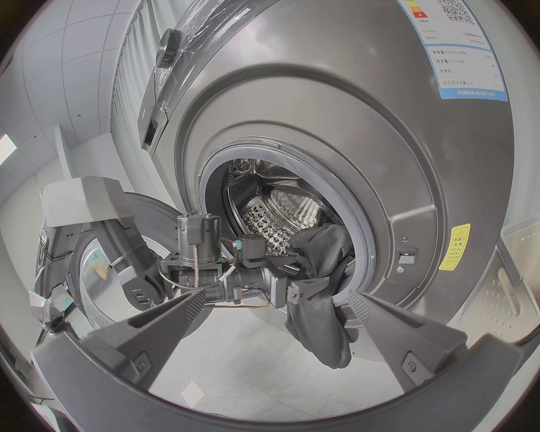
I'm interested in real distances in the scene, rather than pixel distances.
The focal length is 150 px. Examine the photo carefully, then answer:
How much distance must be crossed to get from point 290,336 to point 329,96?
0.671 metres

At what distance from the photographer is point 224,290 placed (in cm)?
18.5

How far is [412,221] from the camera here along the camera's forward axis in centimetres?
10.3

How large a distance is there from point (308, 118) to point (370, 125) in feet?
0.162

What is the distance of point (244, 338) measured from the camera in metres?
0.533

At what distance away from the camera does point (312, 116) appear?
108mm

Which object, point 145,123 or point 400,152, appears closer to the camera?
point 400,152

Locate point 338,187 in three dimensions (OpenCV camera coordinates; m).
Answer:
(0.061, -0.026, 0.129)

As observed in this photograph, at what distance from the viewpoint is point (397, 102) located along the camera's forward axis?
2.58 inches

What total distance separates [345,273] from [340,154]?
0.219 metres

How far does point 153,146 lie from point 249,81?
31.0 centimetres

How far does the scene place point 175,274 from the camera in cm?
18.2

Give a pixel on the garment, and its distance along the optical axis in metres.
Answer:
[321,318], 0.240 metres

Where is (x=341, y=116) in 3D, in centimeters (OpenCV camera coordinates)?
(5.3, -7.4, 9.5)

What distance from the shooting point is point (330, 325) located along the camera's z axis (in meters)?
0.230

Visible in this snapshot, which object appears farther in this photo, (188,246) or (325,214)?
(325,214)

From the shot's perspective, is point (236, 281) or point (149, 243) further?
point (149, 243)

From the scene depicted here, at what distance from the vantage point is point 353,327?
9.13 inches
